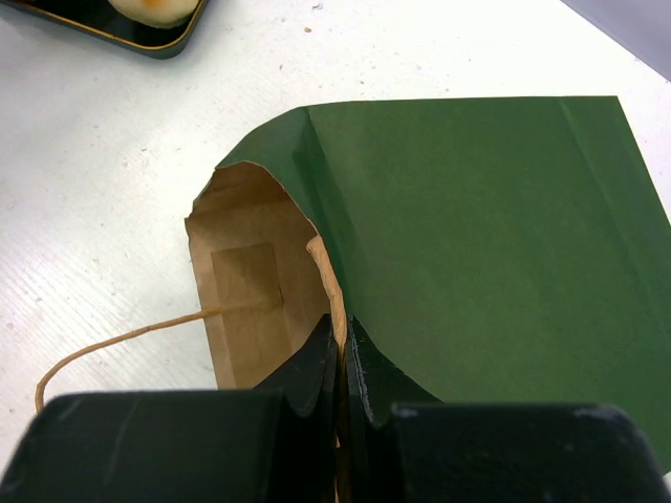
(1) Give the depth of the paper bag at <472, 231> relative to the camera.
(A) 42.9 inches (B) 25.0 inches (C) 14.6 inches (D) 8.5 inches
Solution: D
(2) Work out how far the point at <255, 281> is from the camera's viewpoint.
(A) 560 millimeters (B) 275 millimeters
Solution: B
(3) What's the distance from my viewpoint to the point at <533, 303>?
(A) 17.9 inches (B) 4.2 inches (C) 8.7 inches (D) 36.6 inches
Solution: C
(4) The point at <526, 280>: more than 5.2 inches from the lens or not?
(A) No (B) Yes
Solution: B
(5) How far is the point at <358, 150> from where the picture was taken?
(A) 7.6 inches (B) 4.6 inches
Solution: A
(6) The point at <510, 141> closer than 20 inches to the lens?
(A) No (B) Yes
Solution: B
